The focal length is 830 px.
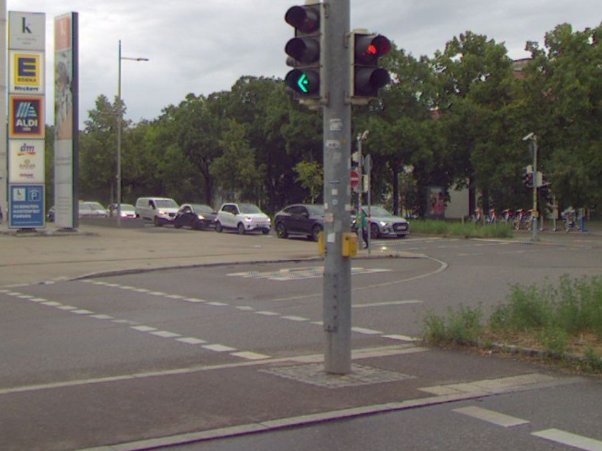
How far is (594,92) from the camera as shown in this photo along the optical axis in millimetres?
57567

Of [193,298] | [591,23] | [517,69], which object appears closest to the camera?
[193,298]

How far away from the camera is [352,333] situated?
10009 millimetres

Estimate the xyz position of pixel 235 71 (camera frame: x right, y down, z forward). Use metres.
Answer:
(-5.76, -12.76, 71.04)

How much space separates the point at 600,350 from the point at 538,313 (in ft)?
3.85

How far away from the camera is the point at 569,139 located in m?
63.2

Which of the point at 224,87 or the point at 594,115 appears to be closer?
the point at 594,115

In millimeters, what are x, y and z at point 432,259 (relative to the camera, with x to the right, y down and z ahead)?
(3443, 852, 22813)

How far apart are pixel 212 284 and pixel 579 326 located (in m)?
7.82

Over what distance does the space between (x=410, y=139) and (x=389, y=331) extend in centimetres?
4770

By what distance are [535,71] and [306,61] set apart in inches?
2450

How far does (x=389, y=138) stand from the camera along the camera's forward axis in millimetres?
56804

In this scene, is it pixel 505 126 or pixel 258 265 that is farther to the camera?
pixel 505 126

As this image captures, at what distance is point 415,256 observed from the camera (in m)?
24.0

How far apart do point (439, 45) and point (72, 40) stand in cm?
4270

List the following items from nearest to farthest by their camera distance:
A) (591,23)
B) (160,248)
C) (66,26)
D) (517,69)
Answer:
(160,248)
(66,26)
(591,23)
(517,69)

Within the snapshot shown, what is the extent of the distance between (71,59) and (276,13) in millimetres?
31136

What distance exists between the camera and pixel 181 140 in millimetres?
70800

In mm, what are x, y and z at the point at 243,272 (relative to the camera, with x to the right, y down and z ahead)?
(-1331, 1016, 18780)

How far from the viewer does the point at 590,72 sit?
52.8 m

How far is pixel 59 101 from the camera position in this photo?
36.6m

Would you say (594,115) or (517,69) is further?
(517,69)

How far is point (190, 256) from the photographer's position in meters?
22.9
